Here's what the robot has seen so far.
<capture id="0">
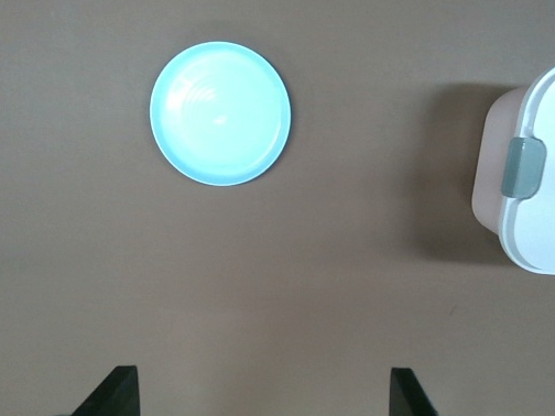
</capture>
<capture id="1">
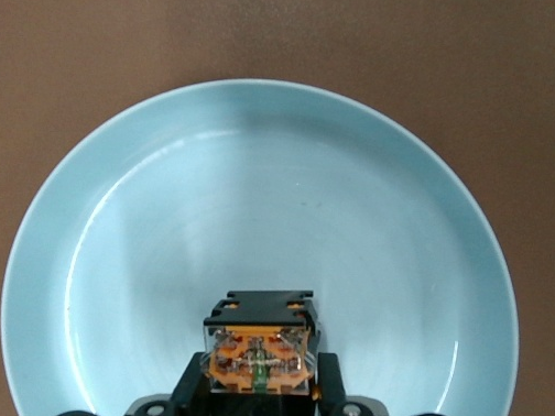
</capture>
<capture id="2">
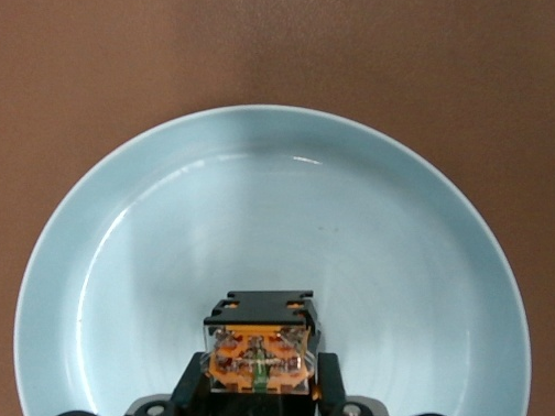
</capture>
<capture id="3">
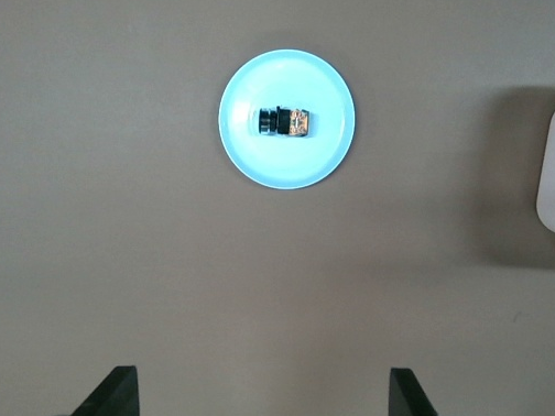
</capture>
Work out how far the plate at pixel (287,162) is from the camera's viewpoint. about 608 mm
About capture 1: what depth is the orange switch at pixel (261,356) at about 126 mm
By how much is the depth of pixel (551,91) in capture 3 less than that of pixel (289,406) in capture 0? 100 mm
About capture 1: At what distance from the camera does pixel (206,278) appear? about 166 mm
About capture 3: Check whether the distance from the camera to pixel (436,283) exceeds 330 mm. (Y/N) Y
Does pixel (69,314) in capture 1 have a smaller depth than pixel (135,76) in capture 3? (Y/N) Y
